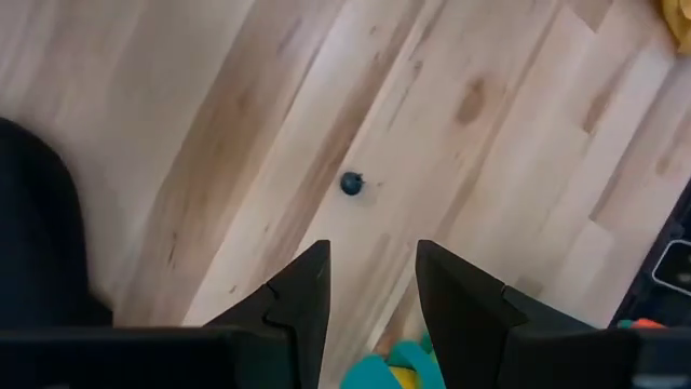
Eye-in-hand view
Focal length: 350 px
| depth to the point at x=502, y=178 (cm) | 26.6 |
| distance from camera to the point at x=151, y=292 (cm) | 20.4 |
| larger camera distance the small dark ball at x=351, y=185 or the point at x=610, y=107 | point at x=610, y=107 |
